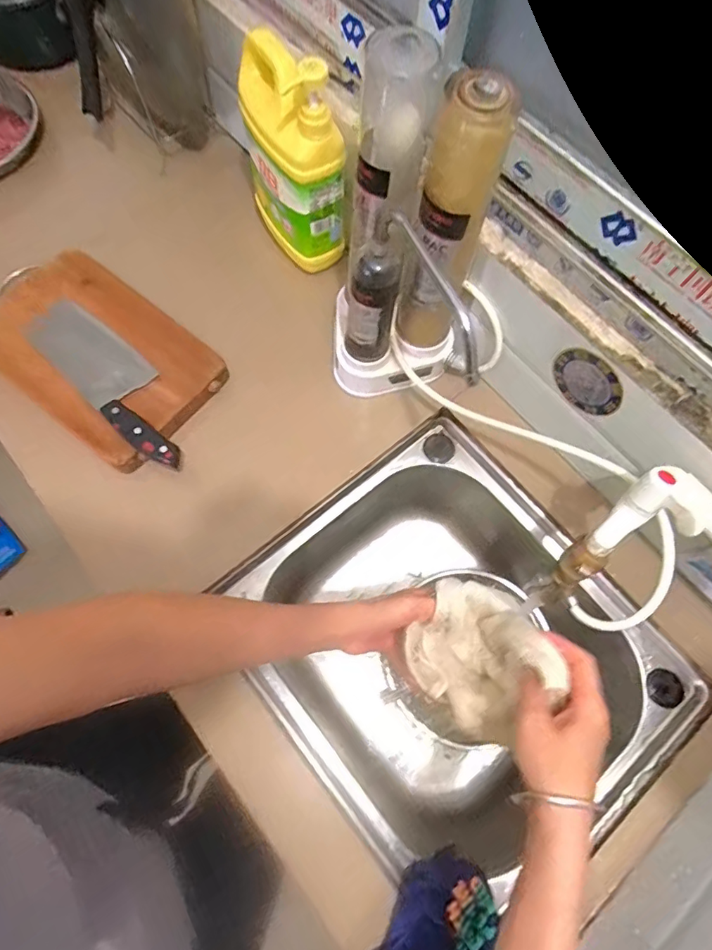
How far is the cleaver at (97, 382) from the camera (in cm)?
57.1
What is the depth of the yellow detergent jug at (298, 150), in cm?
56.9
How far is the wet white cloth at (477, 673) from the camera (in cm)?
46.9
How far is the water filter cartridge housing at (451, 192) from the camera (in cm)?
45.6
